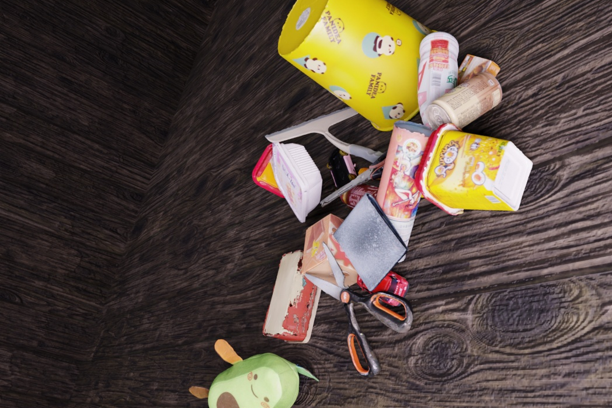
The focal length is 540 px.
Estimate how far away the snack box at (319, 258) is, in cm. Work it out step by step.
Edges: (332, 213), (332, 283)
Real span ≈ 12.4 cm
Apparent span = 283 - 213 = 70 px
Depth = focal length · real span / apparent span = 540 · 12.4 / 70 = 95.7 cm
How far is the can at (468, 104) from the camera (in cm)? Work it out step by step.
Edges: (429, 126), (499, 82)
Real span ≈ 12.5 cm
Apparent span = √((499 - 429)² + (126 - 82)²) = 83 px
Depth = focal length · real span / apparent span = 540 · 12.5 / 83 = 81.3 cm
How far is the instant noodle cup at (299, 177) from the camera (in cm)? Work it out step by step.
Edges: (273, 142), (313, 209)
Real span ≈ 16.7 cm
Apparent span = √((313 - 273)² + (209 - 142)²) = 78 px
Depth = focal length · real span / apparent span = 540 · 16.7 / 78 = 115.6 cm
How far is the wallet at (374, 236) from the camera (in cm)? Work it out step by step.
Edges: (366, 194), (372, 290)
Real span ≈ 14.8 cm
Apparent span = √((372 - 366)² + (290 - 194)²) = 96 px
Depth = focal length · real span / apparent span = 540 · 14.8 / 96 = 83.2 cm
